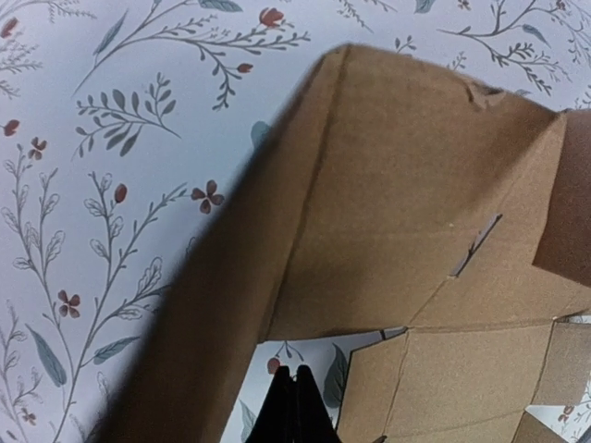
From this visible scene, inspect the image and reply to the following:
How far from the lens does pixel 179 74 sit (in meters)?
0.121

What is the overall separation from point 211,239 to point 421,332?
99 mm

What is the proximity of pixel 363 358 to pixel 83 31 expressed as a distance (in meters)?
0.209

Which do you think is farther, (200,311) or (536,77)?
(536,77)

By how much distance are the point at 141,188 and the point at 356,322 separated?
104mm

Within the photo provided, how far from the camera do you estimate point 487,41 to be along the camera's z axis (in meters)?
0.137

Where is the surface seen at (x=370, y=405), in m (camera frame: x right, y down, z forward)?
(0.034, 0.084, 0.125)

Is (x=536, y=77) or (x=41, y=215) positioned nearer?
(x=41, y=215)

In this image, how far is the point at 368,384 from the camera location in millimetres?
125

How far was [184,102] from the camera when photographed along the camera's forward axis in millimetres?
122

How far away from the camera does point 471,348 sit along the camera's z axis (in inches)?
5.11

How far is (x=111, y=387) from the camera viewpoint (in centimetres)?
11.6

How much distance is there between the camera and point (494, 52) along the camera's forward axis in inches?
5.41

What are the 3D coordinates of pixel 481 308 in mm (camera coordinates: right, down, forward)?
(82, 38, 119)

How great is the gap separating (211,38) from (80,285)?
12.6cm

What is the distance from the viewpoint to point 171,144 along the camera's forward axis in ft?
0.397

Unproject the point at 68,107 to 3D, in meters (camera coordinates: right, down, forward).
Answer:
(-0.107, -0.054, 0.116)

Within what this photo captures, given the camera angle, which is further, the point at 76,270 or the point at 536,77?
the point at 536,77

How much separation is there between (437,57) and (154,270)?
0.166m

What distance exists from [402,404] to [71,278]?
16.3 cm

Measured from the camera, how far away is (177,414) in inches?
4.73
